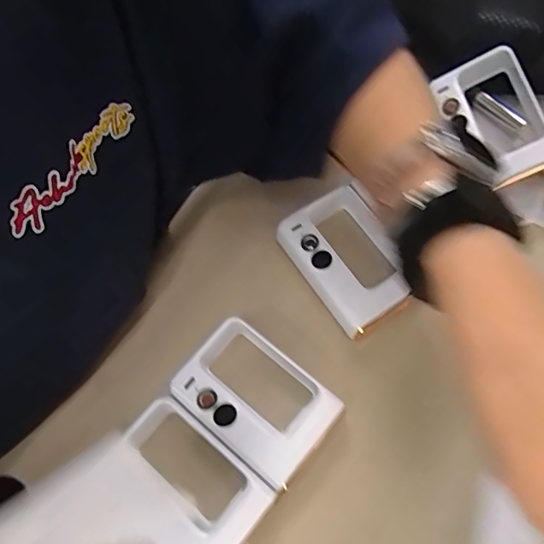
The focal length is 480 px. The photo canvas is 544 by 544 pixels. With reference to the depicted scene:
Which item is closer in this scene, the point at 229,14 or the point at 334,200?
the point at 229,14

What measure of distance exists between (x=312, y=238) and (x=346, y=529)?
0.612 feet

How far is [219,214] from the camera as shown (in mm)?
365

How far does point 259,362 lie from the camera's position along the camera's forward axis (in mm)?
327

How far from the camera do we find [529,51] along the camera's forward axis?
37.6 centimetres

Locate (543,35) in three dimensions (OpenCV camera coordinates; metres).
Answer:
(0.210, -0.183, 0.368)

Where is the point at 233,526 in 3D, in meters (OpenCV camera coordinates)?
(-0.022, 0.147, 0.274)

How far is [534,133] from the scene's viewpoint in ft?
1.187

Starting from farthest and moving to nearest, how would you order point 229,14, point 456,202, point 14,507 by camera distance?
point 229,14, point 456,202, point 14,507

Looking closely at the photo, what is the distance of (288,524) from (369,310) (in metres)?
0.144

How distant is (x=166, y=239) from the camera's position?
0.367 m

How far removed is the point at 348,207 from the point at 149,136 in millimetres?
165

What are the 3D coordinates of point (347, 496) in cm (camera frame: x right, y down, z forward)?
(4.7, 14.0, 29.4)

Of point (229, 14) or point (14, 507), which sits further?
point (229, 14)

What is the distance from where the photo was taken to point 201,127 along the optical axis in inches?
10.76

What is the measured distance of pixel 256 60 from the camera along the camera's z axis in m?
0.238

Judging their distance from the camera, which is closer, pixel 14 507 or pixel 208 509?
pixel 14 507

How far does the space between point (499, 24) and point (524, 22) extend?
1.8cm

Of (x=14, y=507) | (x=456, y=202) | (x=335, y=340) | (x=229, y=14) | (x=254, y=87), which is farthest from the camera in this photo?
(x=335, y=340)

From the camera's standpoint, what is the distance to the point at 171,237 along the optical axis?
367 mm

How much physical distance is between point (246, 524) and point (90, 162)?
8.53 inches

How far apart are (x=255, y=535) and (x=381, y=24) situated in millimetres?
310

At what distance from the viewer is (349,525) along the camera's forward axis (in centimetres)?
28.6
